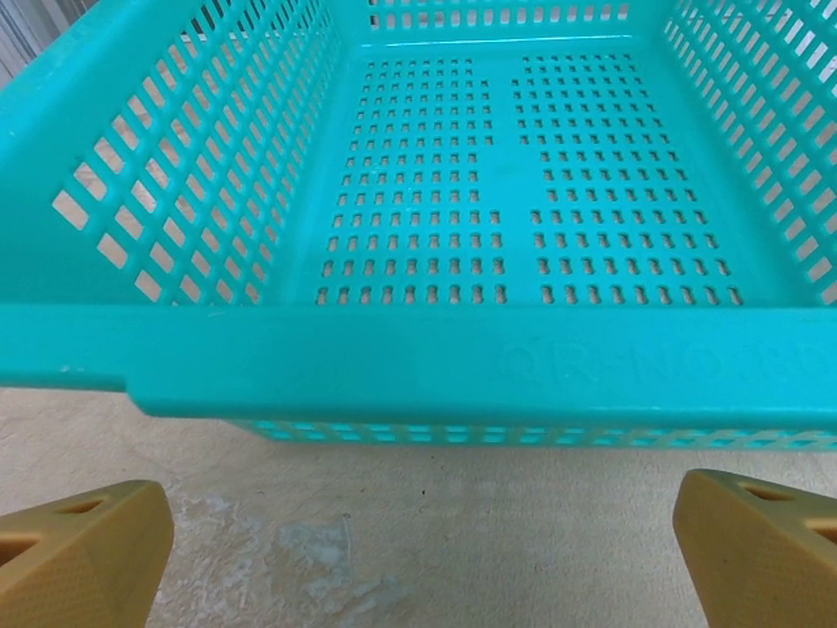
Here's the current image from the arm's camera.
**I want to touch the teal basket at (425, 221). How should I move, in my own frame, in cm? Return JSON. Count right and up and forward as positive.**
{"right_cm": 0.4, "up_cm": 0.7, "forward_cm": 15.5}

